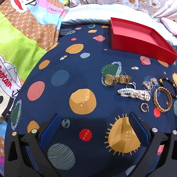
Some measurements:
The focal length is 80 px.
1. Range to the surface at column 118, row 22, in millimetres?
295 millimetres
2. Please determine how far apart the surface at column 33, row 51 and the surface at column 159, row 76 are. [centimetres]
40.5 centimetres
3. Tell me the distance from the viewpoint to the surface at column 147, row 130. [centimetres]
6.1 centimetres
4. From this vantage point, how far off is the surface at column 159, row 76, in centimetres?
15.7 centimetres
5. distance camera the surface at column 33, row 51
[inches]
9.3 inches
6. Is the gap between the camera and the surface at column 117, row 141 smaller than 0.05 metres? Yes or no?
No
